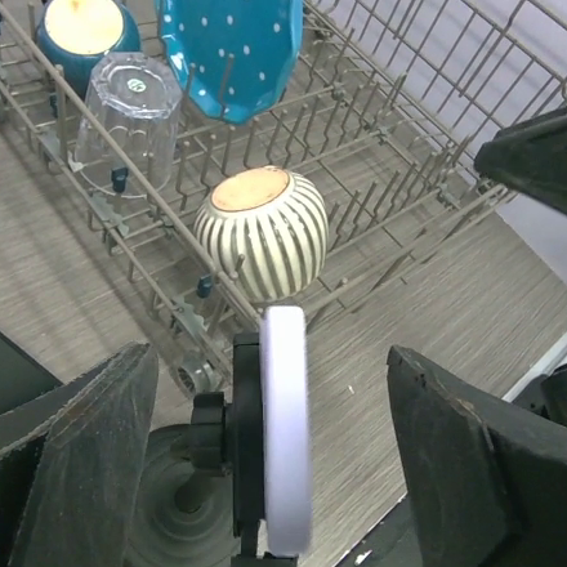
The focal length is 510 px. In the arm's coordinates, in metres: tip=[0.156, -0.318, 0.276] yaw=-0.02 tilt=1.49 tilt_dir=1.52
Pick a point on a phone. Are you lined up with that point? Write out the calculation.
Phone: at (285, 425)
Where the gripper would land, going straight down: (272, 361)
Gap right in the picture ~ 0.004 m
Gap up in the picture ~ -0.020 m
Picture right, in the arm's axes = (cos(yaw), sin(yaw)) = (cos(-0.02), sin(-0.02)) = (1.000, -0.020)
Picture up, in the arm's axes = (-sin(yaw), cos(yaw)) = (0.020, 1.000)
Move = gap right * picture right + gap up * picture up = 0.004 * (1.000, -0.020) + (-0.020) * (0.020, 1.000) = (0.004, -0.020) m
Target = tip + move = (0.156, -0.318) + (0.004, -0.020) = (0.160, -0.338) m
Distance to move = sqrt(0.004**2 + (-0.020)**2) = 0.02040 m
Lined up (within 0.02 m)? 0.02040 >= 0.02, so no
